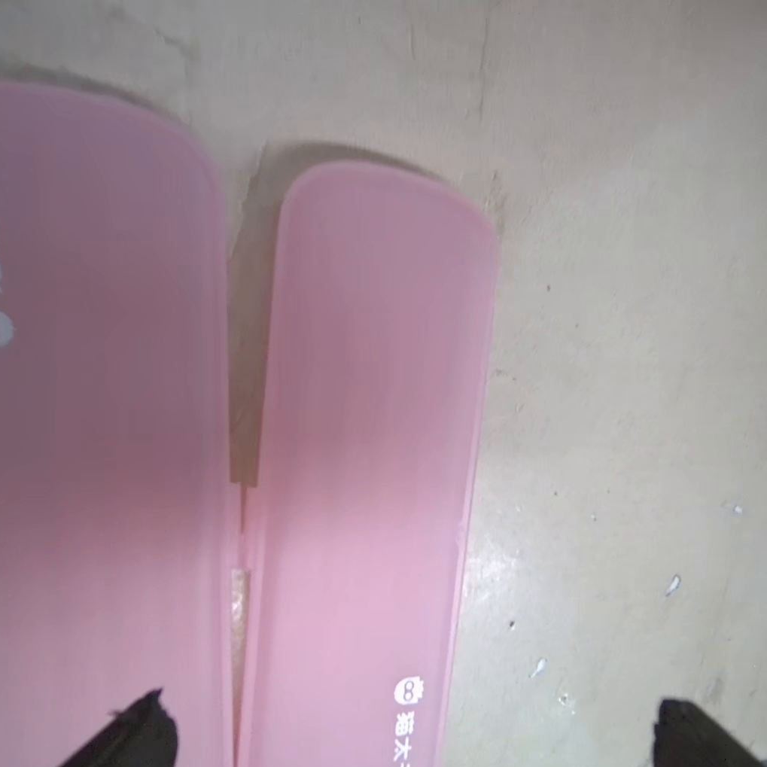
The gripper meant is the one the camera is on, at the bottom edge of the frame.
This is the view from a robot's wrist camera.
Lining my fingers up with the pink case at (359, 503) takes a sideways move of 0.021 metres left.
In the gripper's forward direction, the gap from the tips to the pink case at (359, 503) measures 0.078 metres.
